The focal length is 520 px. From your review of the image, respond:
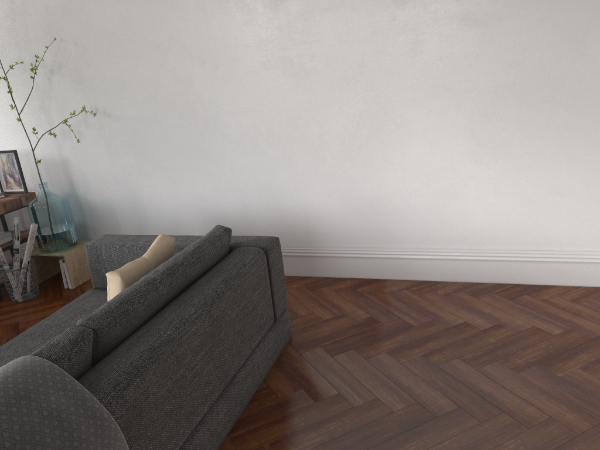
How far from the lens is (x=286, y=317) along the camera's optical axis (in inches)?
121

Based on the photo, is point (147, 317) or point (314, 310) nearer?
point (147, 317)

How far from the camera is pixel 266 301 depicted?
9.17 feet

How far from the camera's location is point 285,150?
375 cm

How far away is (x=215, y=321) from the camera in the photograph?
226 centimetres

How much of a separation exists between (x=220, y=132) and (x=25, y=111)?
182 cm

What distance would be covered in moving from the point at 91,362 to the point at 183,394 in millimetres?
369

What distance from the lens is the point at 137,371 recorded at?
5.82ft

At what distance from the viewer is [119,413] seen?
1667 millimetres

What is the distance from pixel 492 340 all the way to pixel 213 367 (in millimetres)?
1569

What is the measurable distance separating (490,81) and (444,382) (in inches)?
72.0

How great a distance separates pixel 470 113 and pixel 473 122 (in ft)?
0.19

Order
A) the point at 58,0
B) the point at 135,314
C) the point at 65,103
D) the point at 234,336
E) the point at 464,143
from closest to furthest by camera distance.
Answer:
1. the point at 135,314
2. the point at 234,336
3. the point at 464,143
4. the point at 58,0
5. the point at 65,103

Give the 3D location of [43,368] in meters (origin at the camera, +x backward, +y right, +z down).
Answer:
(-1.58, -0.78, 0.40)

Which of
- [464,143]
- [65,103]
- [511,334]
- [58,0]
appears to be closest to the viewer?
[511,334]

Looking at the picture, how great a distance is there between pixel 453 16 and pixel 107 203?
3.06 meters

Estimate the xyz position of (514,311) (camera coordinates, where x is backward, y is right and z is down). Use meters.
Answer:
(-3.16, 1.30, 0.46)

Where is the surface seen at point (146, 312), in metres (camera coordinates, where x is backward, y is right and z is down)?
(-2.07, -0.61, 0.30)

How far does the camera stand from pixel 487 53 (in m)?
3.13

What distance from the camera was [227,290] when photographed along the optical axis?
2374mm

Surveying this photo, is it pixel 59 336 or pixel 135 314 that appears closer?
pixel 59 336

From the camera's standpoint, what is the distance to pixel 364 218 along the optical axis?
12.2ft

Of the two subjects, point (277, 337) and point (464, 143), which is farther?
point (464, 143)
